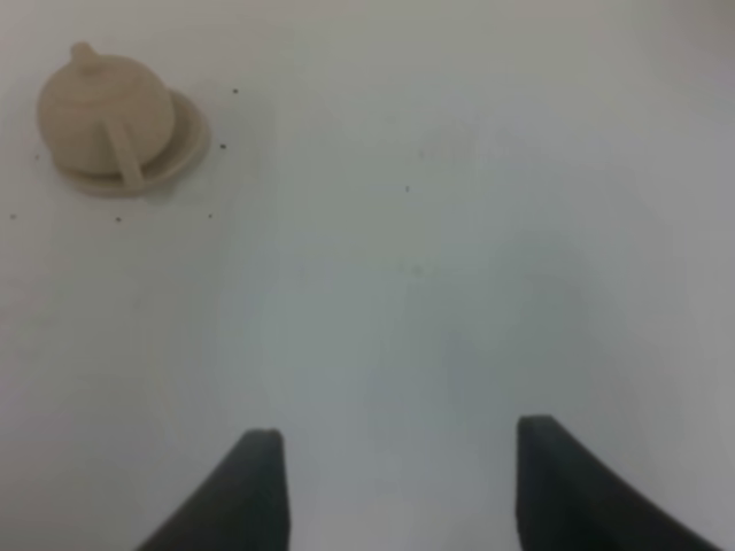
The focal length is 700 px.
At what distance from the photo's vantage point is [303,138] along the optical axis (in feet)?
1.594

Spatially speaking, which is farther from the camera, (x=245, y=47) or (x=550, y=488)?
(x=245, y=47)

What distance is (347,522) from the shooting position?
32.7 centimetres

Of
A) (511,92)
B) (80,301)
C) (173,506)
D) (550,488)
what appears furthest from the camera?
(511,92)

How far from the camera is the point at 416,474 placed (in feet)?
1.117

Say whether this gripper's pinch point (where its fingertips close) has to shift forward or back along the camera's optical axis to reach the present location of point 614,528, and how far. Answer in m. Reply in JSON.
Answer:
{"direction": "back", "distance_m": 0.036}

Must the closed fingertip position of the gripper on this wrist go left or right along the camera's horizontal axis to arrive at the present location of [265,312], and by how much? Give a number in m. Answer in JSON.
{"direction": "left", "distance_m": 0.062}

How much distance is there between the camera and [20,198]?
0.452 meters

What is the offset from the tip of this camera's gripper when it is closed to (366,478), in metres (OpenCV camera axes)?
(-0.004, 0.068, 0.219)

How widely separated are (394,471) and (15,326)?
0.741 ft

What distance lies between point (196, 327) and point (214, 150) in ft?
0.468

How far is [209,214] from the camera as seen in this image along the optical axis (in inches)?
17.45

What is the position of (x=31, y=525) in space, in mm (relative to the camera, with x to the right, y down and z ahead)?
(-157, 116, 328)

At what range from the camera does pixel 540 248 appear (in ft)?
1.399

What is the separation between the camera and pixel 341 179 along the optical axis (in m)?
0.462

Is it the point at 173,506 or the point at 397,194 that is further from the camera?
the point at 397,194

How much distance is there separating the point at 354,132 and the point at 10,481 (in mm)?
297

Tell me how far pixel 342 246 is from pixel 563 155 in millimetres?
167

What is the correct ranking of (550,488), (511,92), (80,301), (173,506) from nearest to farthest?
(550,488) < (173,506) < (80,301) < (511,92)

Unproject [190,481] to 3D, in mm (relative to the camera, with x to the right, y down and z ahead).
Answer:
(-87, 99, 339)

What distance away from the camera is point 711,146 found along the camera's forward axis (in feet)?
1.579

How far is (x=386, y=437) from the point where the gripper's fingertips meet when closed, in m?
0.237

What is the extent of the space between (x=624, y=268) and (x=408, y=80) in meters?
0.215

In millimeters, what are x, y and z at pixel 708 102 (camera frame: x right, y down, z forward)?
(243, -125, 509)

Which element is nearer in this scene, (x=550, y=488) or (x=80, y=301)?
(x=550, y=488)

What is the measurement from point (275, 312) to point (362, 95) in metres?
0.198

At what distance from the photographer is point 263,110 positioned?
503mm
